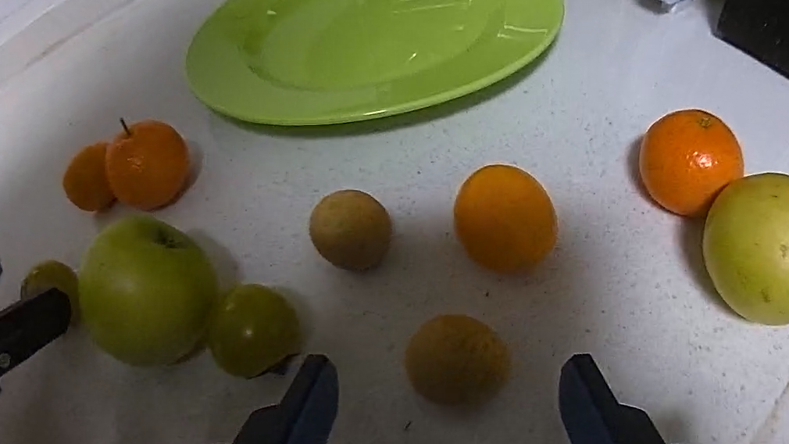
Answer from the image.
Someone wants to drag the green apple to the round brownish fruit seen at (458,359). Do they drag it right or left in the picture?
a: left
b: right
b: right
For the green apple to reach the empty green plate seen at (255,87), which vertical direction in the image does it need to move?
a: down
b: up
b: up
To reach the round brownish fruit seen at (458,359), which way would the empty green plate seen at (255,87) need to slide across the image, right or left?
a: left
b: right
b: right
Toward the empty green plate seen at (255,87): does the green apple go closer to the camera or farther from the camera?
a: closer
b: farther
b: farther
Which way, closer to the camera or farther from it, must the round brownish fruit seen at (458,359) be carried to arrive at the empty green plate seen at (255,87)?
a: closer
b: farther
b: farther
Is the round brownish fruit seen at (458,359) over 1 centimetre across?
a: No
b: Yes
b: Yes
Take the green apple as the reference point: in the frame, is the round brownish fruit seen at (458,359) up or down from it?
a: up
b: down
b: down
